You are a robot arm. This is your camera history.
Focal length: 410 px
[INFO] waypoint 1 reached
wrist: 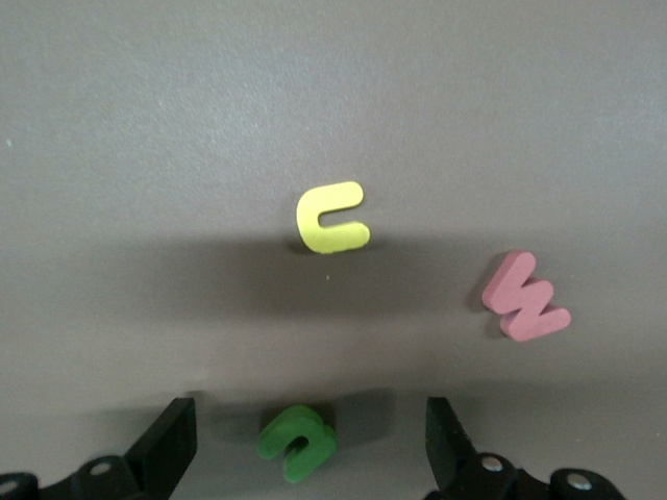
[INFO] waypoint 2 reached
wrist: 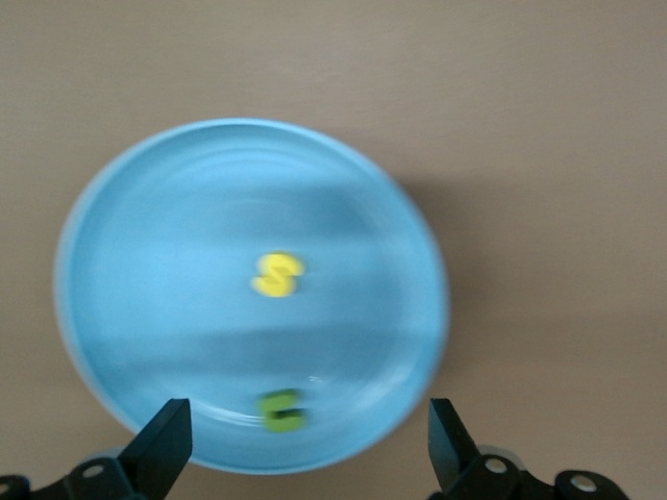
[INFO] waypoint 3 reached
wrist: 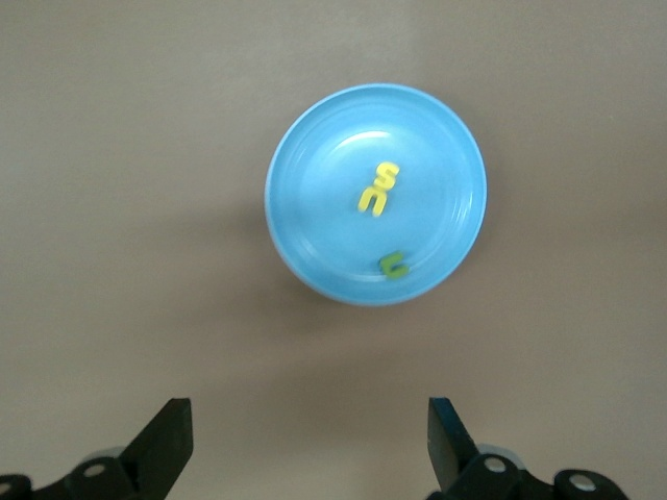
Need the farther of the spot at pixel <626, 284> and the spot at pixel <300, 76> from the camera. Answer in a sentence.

The more distant is the spot at pixel <626, 284>.

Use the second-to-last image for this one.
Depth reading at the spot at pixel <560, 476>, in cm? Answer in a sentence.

It's roughly 9.9 centimetres from the lens.

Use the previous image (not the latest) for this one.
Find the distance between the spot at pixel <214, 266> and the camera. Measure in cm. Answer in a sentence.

I'd say 21.9 centimetres.

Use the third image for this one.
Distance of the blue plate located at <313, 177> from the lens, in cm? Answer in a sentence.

I'd say 36.5 centimetres.

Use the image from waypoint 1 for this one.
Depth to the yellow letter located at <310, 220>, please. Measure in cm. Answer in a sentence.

I'd estimate 14.0 centimetres.

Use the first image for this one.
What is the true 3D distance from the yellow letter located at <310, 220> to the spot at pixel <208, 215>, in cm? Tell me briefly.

Around 3.6 centimetres, point to point.

